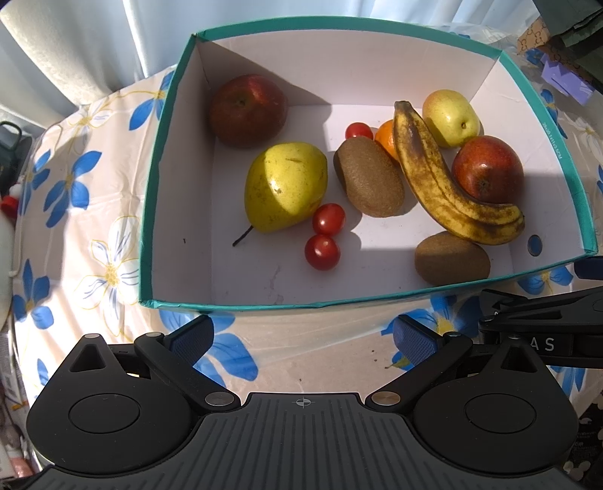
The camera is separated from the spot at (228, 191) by 9in.
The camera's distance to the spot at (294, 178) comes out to 7in.
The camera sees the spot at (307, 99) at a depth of 10in.
